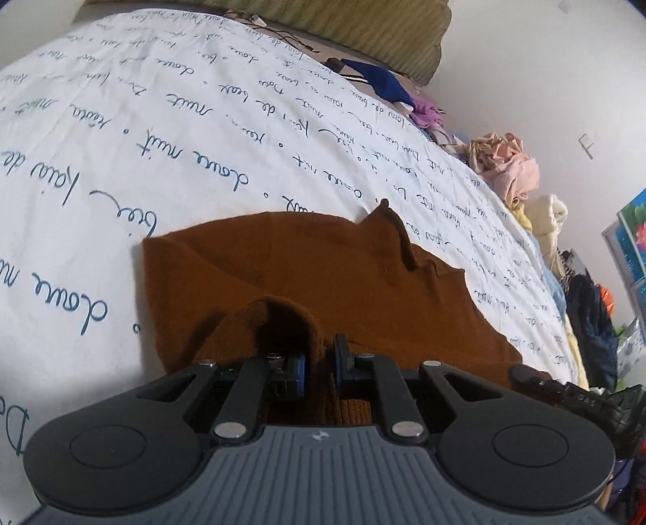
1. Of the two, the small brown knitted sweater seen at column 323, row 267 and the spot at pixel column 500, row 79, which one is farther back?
My answer is the spot at pixel column 500, row 79.
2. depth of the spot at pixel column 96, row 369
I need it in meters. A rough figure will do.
The depth is 0.11 m.
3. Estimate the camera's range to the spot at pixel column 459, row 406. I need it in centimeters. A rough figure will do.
It's 6 cm away.
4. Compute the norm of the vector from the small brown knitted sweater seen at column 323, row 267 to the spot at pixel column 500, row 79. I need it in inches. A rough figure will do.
Estimated: 90 in.
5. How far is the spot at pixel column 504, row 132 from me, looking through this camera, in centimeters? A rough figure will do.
Maybe 170 cm.
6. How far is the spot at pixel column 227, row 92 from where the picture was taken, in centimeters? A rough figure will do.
It's roughly 27 cm from the lens.
